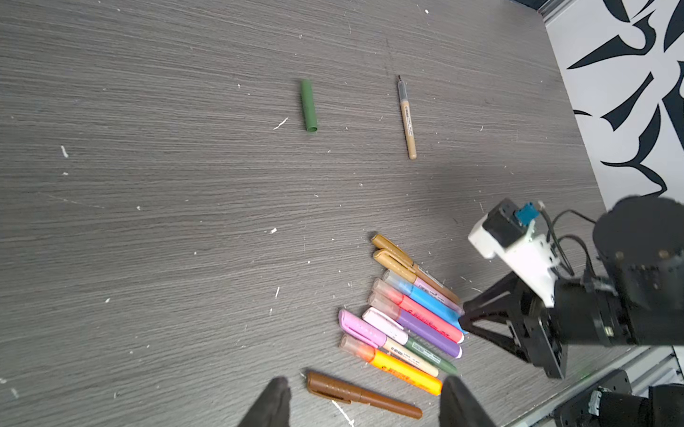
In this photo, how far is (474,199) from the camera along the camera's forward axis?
468mm

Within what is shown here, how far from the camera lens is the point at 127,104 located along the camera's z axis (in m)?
0.30

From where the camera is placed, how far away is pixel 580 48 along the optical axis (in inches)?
28.16

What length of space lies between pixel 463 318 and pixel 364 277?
126 millimetres

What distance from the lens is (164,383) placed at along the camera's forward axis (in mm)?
262

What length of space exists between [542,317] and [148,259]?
348 millimetres

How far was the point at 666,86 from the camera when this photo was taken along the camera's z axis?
582 millimetres

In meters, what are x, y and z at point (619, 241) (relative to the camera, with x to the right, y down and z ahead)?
(0.197, 0.019, 0.210)

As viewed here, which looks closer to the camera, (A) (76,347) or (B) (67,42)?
(A) (76,347)

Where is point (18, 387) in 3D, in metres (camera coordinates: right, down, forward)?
(-0.220, 0.111, 0.230)

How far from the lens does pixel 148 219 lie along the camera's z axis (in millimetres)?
287

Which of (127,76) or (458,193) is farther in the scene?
(458,193)

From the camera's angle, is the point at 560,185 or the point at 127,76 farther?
the point at 560,185

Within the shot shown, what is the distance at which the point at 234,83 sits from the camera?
35.4cm

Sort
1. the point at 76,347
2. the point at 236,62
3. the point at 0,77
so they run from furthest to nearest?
the point at 236,62 > the point at 0,77 > the point at 76,347

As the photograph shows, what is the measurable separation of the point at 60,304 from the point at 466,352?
0.41 m

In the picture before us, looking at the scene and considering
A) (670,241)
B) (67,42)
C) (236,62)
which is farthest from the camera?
(236,62)

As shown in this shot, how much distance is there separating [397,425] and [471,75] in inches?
20.48

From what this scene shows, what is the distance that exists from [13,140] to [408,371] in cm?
39.6

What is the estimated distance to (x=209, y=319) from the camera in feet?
0.94

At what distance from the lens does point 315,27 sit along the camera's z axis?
0.42 m

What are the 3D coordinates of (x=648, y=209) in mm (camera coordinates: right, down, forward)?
(218, -2, 209)

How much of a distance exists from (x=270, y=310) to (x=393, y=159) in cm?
23.6
